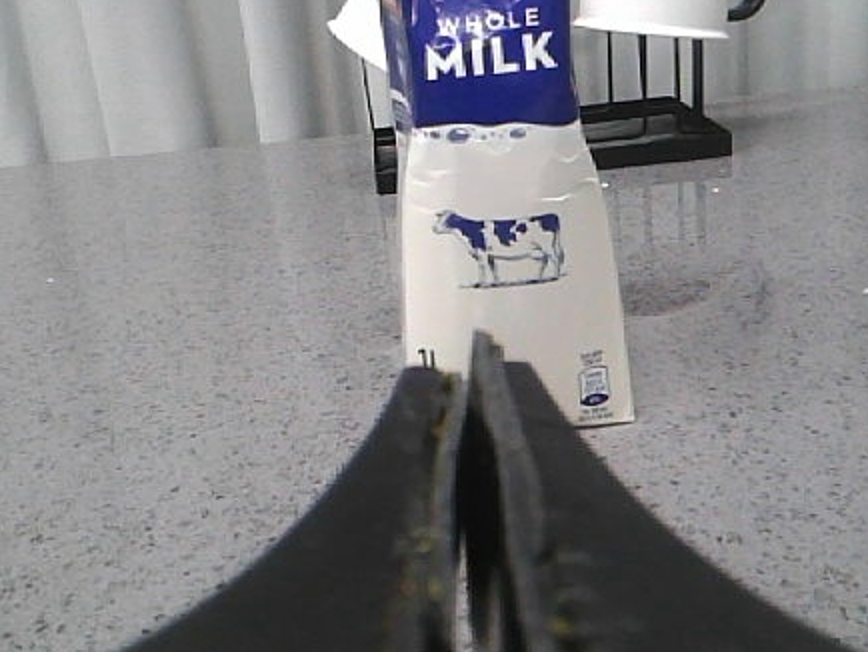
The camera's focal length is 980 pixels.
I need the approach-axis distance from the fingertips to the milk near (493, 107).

The milk near (493, 107) is 17.3 centimeters ahead.

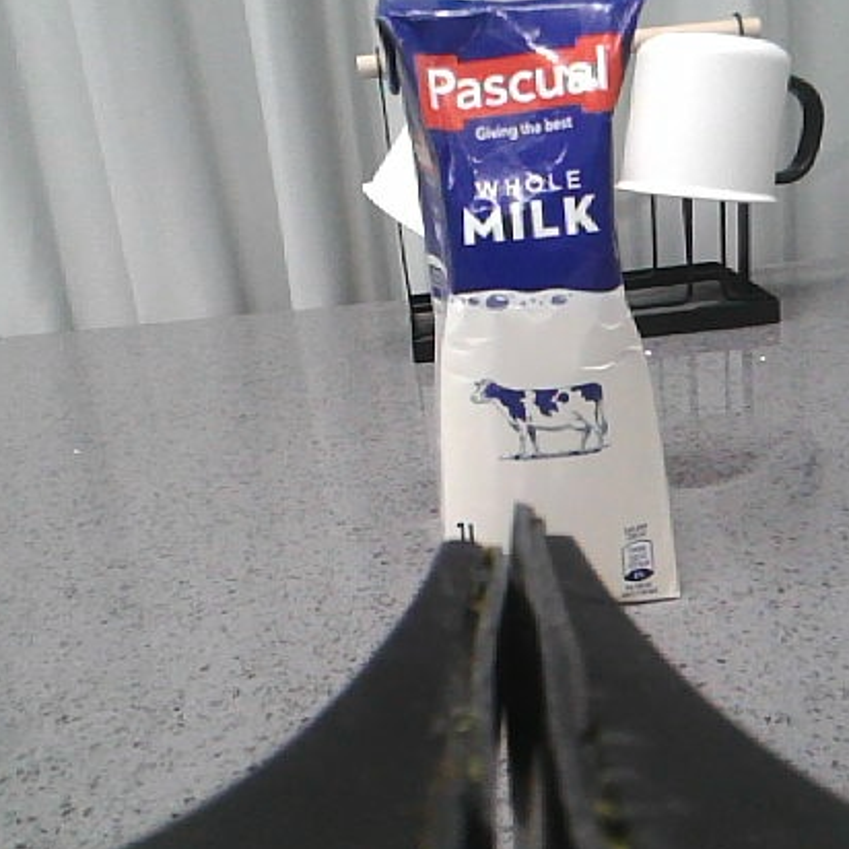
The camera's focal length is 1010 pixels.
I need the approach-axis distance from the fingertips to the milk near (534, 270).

The milk near (534, 270) is 17.2 centimeters ahead.

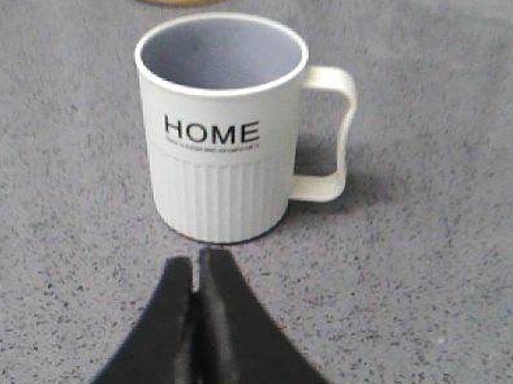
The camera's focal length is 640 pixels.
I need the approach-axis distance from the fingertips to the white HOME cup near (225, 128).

The white HOME cup near (225, 128) is 15.8 centimeters ahead.

